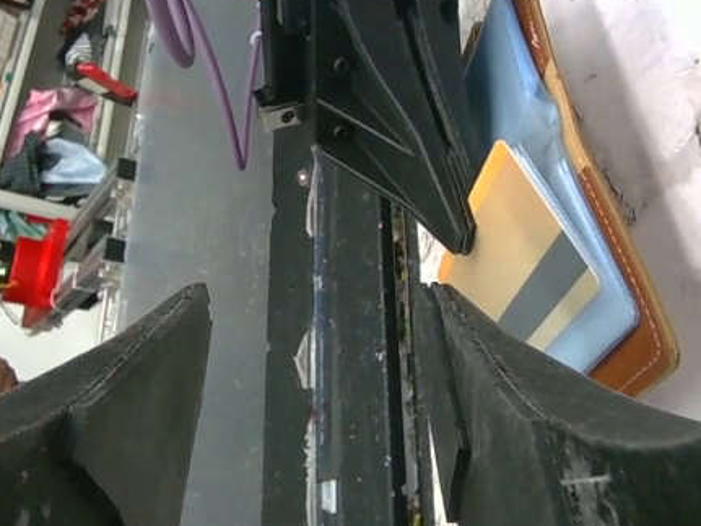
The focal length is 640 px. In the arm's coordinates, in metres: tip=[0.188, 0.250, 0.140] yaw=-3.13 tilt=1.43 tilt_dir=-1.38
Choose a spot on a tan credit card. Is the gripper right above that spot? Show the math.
Tan credit card: at (526, 274)
Where the gripper would land: (636, 370)
Offset right in the image ≈ 0.004 m
Offset up in the image ≈ 0.021 m
Image right, in the arm's axes = (cos(yaw), sin(yaw)) = (cos(-3.13), sin(-3.13)) = (-1.000, -0.012)
Image up, in the arm's axes = (-sin(yaw), cos(yaw)) = (0.012, -1.000)
Move = offset right × image right + offset up × image up = 0.004 × (-1.000, -0.012) + 0.021 × (0.012, -1.000) = (-0.004, -0.021) m
Target = tip + move = (0.188, 0.250) + (-0.004, -0.021) = (0.184, 0.229) m
Distance to move = √((-0.004)² + (-0.021)²) = 0.021 m
Lined up (within 0.02 m)? 0.021 ≥ 0.02, so no
